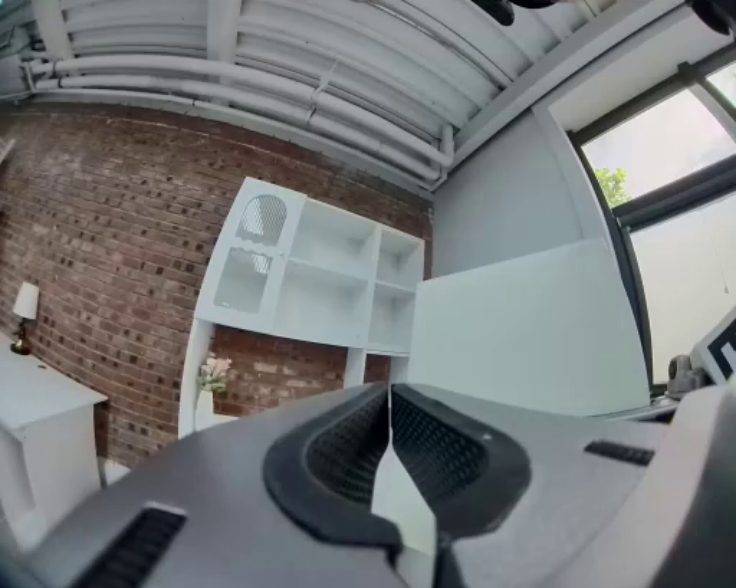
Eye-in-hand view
**Question:** Given 500 millimetres, is point <327, 86> nearer the camera than that?
**Answer:** no

**Question:** How far is point <289, 134> from where the picture was taken? Answer in a sentence.
**Answer:** From where the picture was taken, point <289, 134> is about 1324 millimetres away.

**Question:** Give me the range from the camera to point <222, 115>. Answer in a sentence.
**Answer:** Relative to the camera, point <222, 115> sits at a depth of 1132 millimetres.

**Question:** How far does point <220, 187> lie from the point of view of this shot? Answer in a sentence.
**Answer:** Point <220, 187> appears at a camera distance of 1131 millimetres.

**Question:** Tell me if point <276, 120> is nearer to the camera than 800 millimetres.
**Answer:** no

**Question:** Say the depth of point <304, 311>. Answer in a sentence.
**Answer:** In this image, the depth of point <304, 311> is roughly 1122 millimetres.

**Question:** Could you tell me how far apart point <452, 253> and point <289, 134> really are? Answer in a sentence.
**Answer:** A string stretched from point <452, 253> to point <289, 134> would measure 1510 millimetres.

